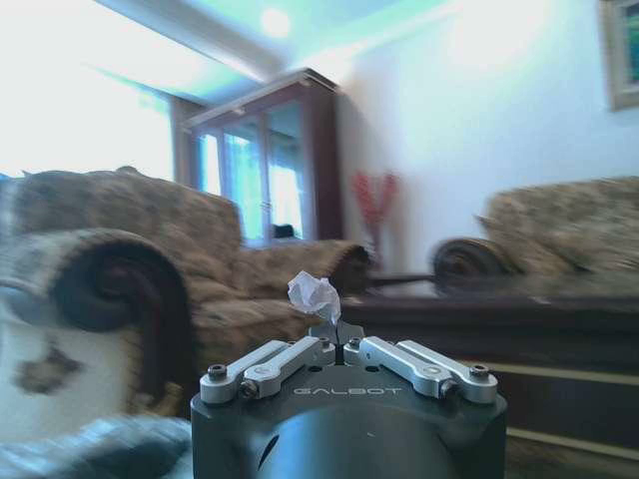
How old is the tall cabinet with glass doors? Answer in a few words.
Can't tell from the photo.
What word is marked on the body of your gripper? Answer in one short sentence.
It is marked with the word GALBOT.
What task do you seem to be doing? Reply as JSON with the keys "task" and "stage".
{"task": "picking up a crumpled white scrap, perhaps to tidy the room", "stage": "the scrap is held at the gripper's tips"}
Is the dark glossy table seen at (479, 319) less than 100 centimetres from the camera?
yes
